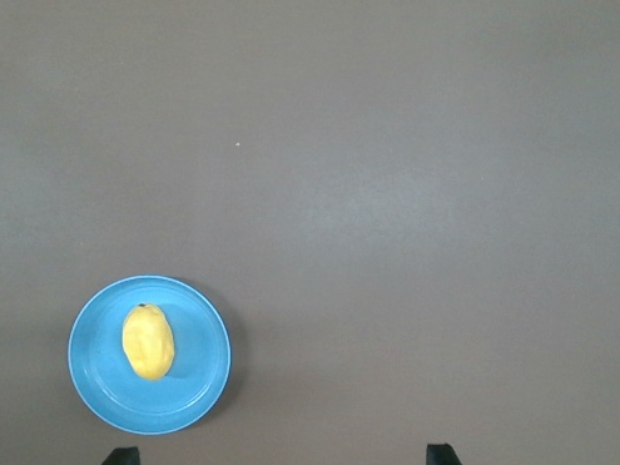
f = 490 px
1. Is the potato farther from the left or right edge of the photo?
Right.
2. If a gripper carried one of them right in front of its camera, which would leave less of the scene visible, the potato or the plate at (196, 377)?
The plate.
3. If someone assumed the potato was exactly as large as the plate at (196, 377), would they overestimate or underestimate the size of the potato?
Overestimate.
